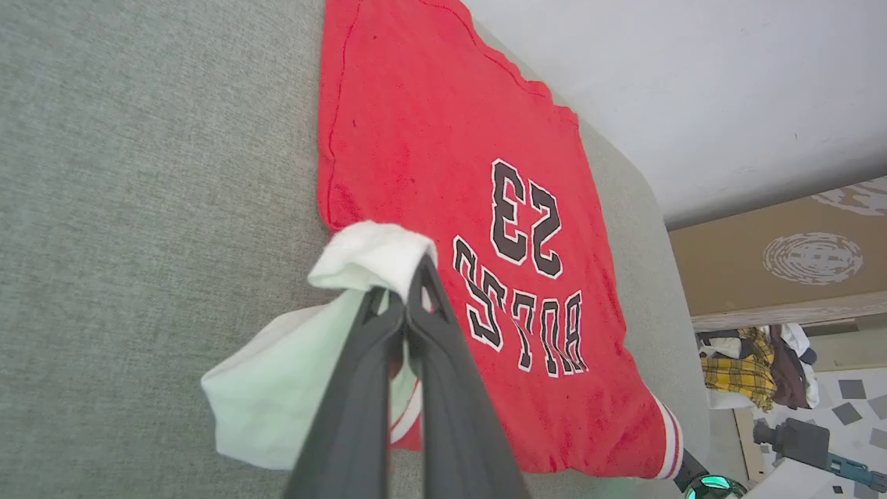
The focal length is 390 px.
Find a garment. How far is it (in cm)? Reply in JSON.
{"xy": [742, 376], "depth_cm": 107.9}
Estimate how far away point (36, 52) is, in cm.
13.1
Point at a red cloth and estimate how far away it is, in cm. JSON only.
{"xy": [454, 161], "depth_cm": 26.1}
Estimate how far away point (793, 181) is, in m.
0.92
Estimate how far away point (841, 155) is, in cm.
81.5
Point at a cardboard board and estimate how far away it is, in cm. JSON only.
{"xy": [812, 259], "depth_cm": 81.7}
